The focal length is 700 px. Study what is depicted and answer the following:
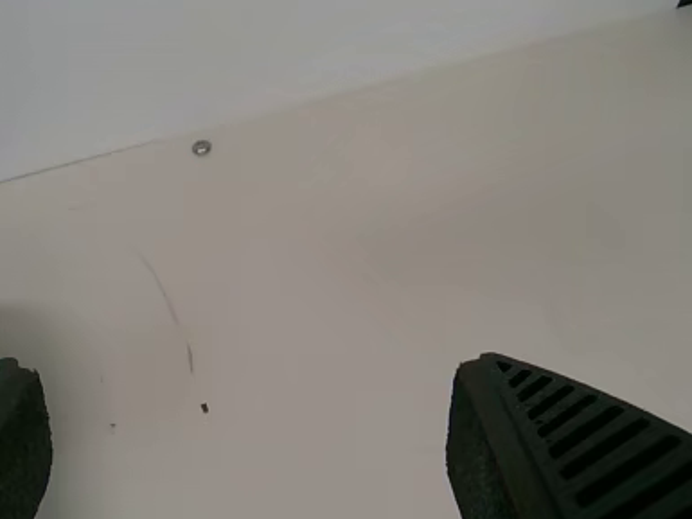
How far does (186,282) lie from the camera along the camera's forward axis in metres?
0.47

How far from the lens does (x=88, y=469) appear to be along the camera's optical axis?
400 mm

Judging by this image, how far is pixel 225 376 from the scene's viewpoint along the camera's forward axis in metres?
0.43

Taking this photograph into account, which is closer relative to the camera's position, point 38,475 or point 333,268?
point 38,475

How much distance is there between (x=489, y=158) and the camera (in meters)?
0.52

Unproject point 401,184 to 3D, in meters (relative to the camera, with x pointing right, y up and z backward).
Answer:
(0.039, 0.053, -0.505)

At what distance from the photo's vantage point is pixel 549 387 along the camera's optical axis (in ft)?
0.35

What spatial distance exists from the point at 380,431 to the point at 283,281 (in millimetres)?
120

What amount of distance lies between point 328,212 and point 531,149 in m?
0.15

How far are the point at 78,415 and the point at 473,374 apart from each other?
0.37 meters

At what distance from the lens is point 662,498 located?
0.273 feet

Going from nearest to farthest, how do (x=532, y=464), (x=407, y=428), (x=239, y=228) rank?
(x=532, y=464)
(x=407, y=428)
(x=239, y=228)

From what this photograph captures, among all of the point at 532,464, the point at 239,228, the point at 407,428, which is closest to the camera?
the point at 532,464

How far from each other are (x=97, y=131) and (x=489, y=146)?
0.28 metres

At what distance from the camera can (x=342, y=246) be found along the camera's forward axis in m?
0.48

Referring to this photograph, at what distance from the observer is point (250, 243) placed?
48.0 cm

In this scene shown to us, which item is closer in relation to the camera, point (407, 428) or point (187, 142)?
point (407, 428)

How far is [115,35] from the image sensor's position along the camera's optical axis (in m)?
0.45

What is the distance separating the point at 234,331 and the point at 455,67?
275mm

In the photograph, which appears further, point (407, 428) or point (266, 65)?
point (266, 65)

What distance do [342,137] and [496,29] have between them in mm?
144

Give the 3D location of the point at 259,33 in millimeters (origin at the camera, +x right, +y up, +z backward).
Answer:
(-59, 153, -484)

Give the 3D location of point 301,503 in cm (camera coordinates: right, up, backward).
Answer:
(-2.6, -13.9, -39.0)
